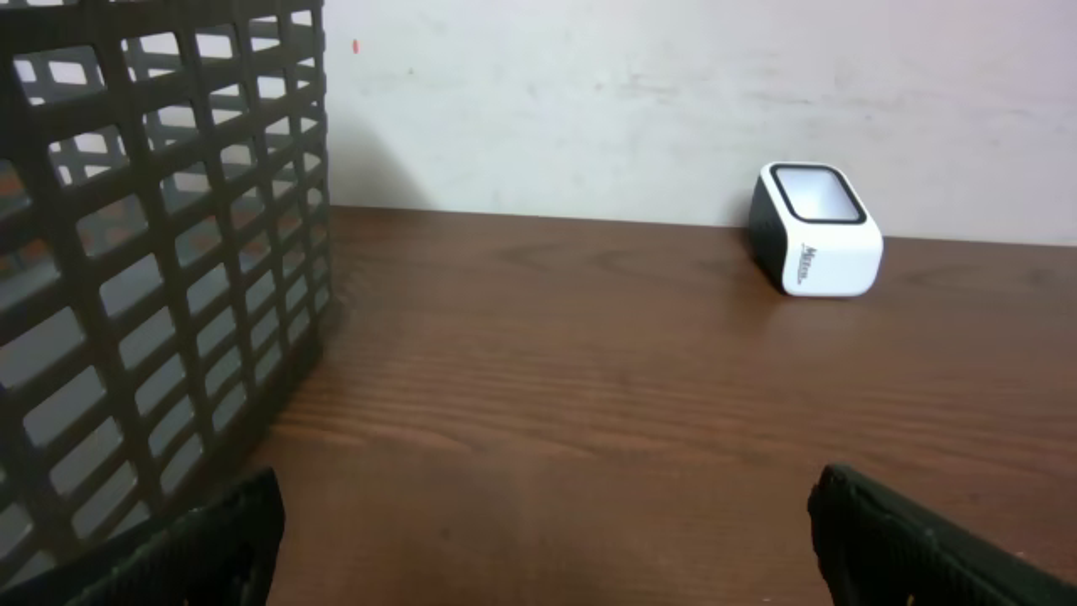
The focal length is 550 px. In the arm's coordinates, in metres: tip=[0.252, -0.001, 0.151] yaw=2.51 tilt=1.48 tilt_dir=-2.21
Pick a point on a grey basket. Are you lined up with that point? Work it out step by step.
Grey basket: at (165, 196)
Spot straight below the gripper: below the image
Error right in the image ≈ -0.146 m
Error up in the image ≈ 0.137 m
Image right, in the arm's axes = (cos(yaw), sin(yaw)) = (cos(2.51), sin(2.51)) = (-0.807, 0.590)
Image up, in the arm's axes = (-sin(yaw), cos(yaw)) = (-0.590, -0.807)
Move = error right * image right + error up * image up = -0.146 * (-0.807, 0.590) + 0.137 * (-0.590, -0.807) = (0.037, -0.197) m
Goal = tip + move = (0.252, -0.001) + (0.037, -0.197) = (0.289, -0.198) m
Distance to move = sqrt(0.037^2 + (-0.197)^2) = 0.200 m
Lined up (within 0.02 m)? 0.200 >= 0.02, so no
